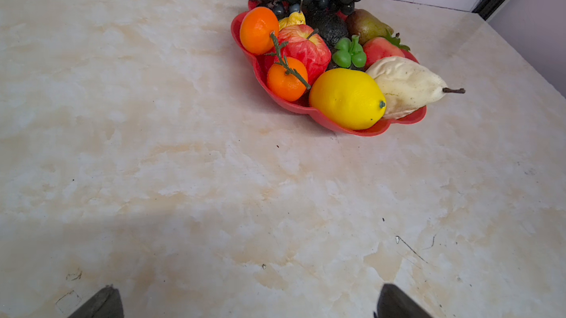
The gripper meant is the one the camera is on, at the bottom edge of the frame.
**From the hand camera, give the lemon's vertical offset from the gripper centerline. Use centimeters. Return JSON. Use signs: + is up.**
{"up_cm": 1.1}

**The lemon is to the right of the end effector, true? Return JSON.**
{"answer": true}

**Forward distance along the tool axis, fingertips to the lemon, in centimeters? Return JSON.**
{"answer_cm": 19.5}

